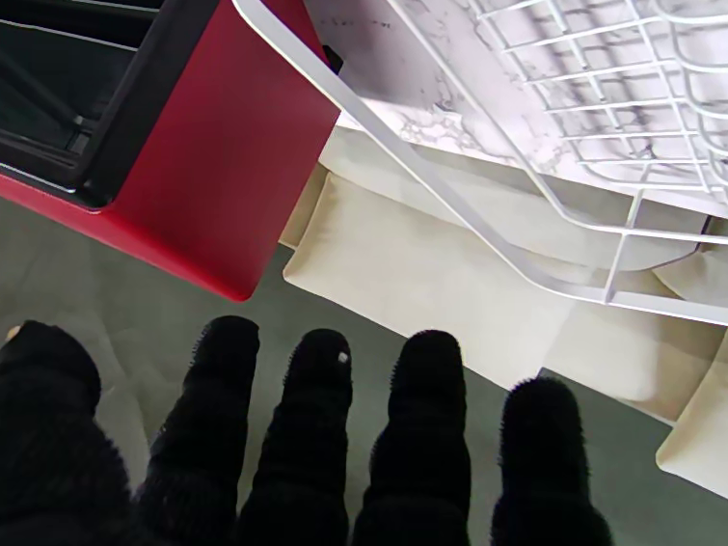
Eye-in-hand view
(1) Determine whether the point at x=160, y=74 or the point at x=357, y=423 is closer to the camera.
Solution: The point at x=160, y=74
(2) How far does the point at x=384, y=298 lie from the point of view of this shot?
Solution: 0.622 m
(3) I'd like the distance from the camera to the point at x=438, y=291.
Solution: 0.612 m
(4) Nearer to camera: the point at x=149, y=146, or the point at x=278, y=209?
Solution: The point at x=149, y=146
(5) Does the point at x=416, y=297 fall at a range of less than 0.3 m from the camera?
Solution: No
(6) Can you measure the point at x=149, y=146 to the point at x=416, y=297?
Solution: 0.415 m
